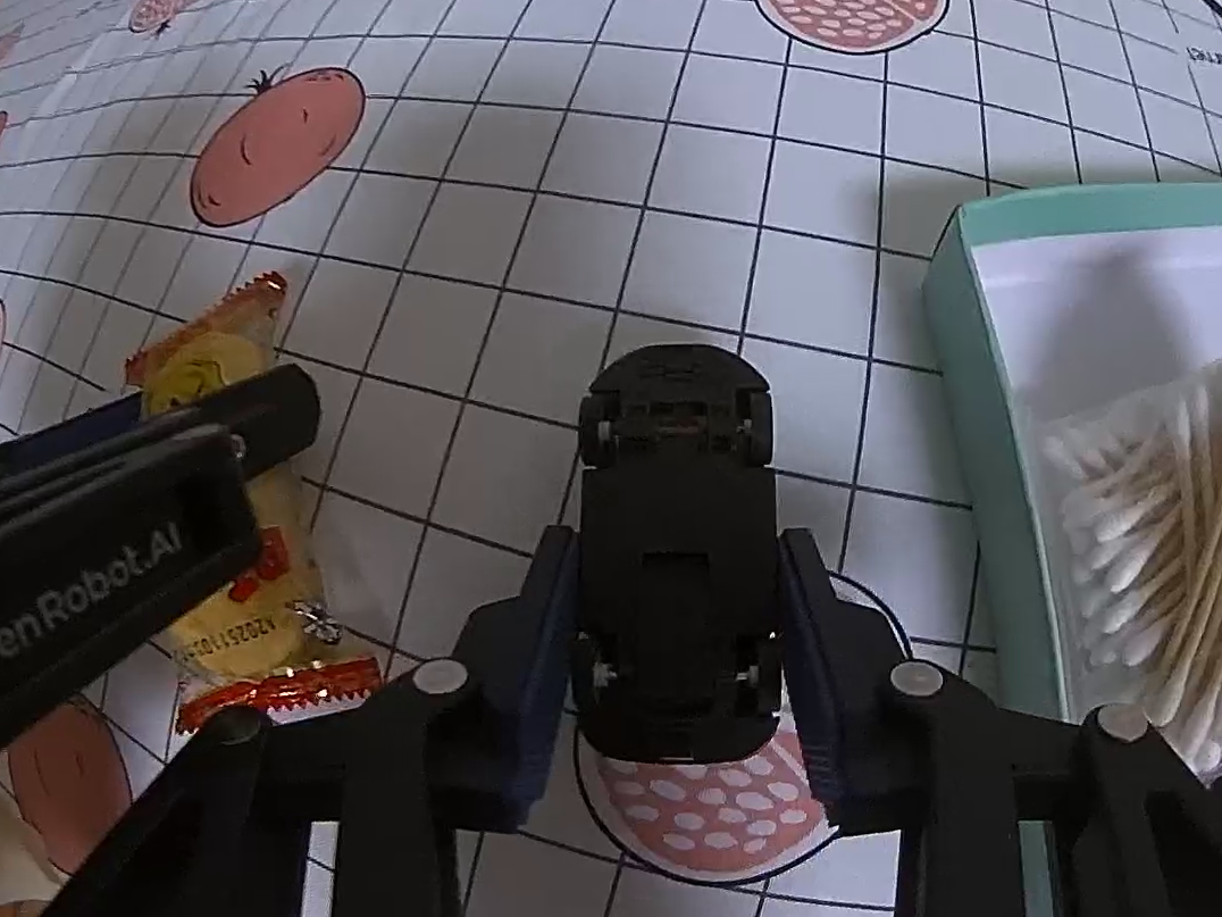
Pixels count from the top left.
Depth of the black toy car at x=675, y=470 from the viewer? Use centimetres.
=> 12.0
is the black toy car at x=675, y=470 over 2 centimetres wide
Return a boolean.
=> true
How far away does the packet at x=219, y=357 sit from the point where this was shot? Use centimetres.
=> 13.7
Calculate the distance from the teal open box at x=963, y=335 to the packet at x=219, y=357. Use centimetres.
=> 16.3
